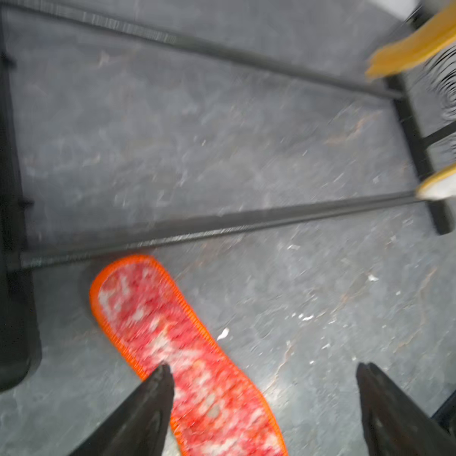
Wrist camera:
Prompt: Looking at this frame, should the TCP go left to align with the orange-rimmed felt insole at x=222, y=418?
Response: yes

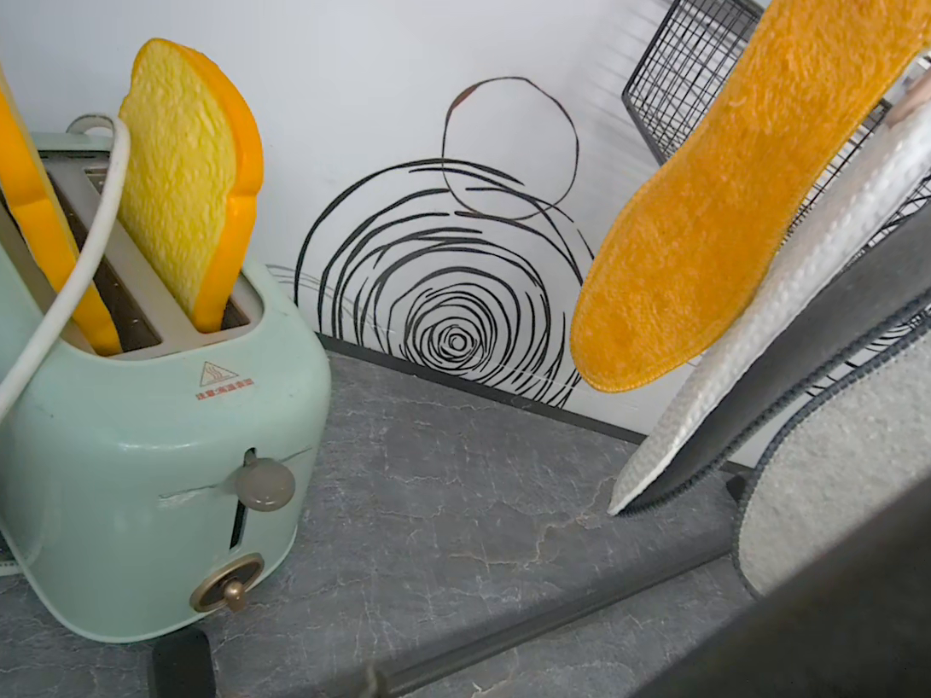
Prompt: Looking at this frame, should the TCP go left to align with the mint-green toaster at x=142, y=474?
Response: yes

